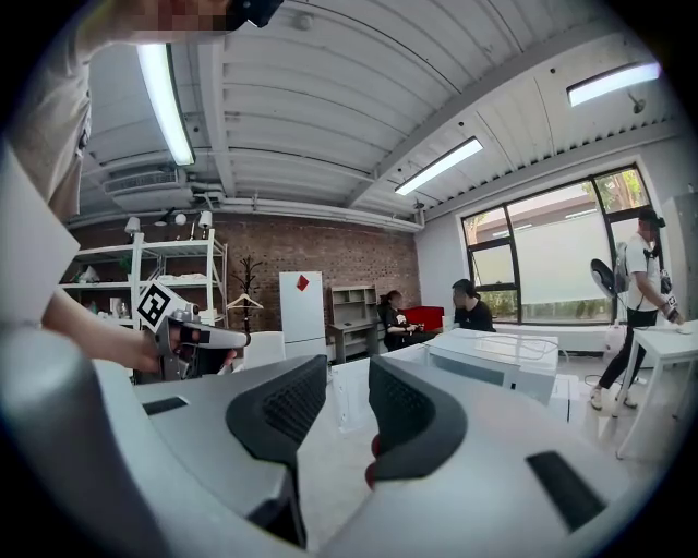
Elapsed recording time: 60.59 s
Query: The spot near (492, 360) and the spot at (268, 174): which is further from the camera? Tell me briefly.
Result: Farther: the spot at (268, 174)
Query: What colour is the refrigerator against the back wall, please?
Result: The refrigerator is white.
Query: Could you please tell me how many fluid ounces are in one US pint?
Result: 16 US fluid ounces
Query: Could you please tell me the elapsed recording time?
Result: The elapsed recording time is 60.59 seconds.
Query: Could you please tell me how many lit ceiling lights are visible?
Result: There are three lit ceiling lights.
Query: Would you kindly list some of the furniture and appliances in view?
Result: Shelving unit, fridge, desk, coat rack, fan, tables
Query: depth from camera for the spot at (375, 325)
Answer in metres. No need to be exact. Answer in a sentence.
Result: I'd estimate 2.7 m.
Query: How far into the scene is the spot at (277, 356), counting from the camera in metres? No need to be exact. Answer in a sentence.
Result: I'd estimate 1.6 m.
